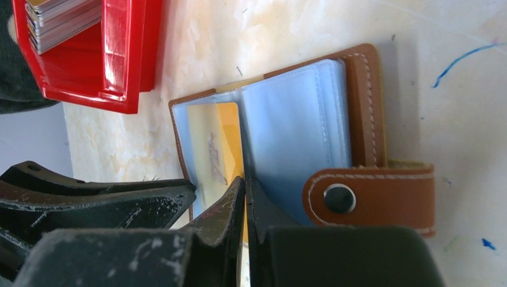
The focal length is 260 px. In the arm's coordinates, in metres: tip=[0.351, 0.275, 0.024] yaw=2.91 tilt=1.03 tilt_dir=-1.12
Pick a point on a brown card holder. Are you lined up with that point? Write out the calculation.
Brown card holder: pixel (391, 185)
Spot straight below the gripper: (257, 178)
Gap right in the picture ≈ 0.079 m
Gap up in the picture ≈ 0.015 m, after correcting for the viewing angle (in raw pixels, the point is below the landing spot)
Picture right, in the arm's axes = (cos(yaw), sin(yaw)) = (cos(2.91), sin(2.91)) = (-0.973, 0.230)
Picture up, in the arm's axes = (-sin(yaw), cos(yaw)) = (-0.230, -0.973)
Move = gap right × picture right + gap up × picture up = 0.079 × (-0.973, 0.230) + 0.015 × (-0.230, -0.973) = (-0.080, 0.004) m
Target = tip + move = (0.351, 0.275) + (-0.080, 0.004) = (0.271, 0.279) m
Length of the move = √((-0.080)² + 0.004²) = 0.080 m
Lined up (within 0.02 m)? 0.080 ≥ 0.02, so no
